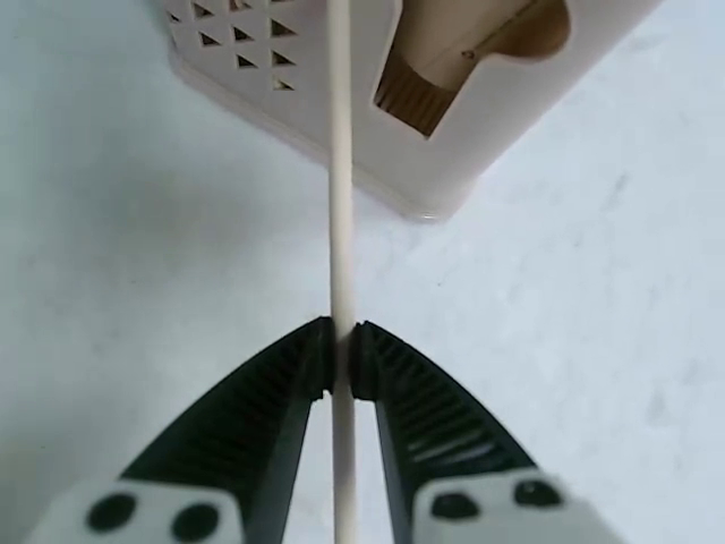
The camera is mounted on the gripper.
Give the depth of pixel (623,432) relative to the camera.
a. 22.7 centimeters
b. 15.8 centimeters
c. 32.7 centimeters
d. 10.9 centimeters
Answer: a.
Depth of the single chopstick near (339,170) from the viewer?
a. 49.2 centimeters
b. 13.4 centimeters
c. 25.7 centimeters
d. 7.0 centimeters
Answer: b.
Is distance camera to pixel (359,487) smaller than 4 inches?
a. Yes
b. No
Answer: b.
